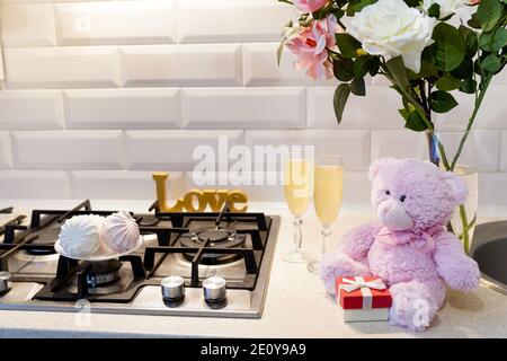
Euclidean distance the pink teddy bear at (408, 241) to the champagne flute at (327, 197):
0.8 ft
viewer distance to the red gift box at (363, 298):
4.2 ft
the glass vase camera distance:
4.8 ft
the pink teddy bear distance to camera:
4.4 ft
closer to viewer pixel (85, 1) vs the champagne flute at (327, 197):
the champagne flute at (327, 197)
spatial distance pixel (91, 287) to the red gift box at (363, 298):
1.7 ft
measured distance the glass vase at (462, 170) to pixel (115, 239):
2.2 ft
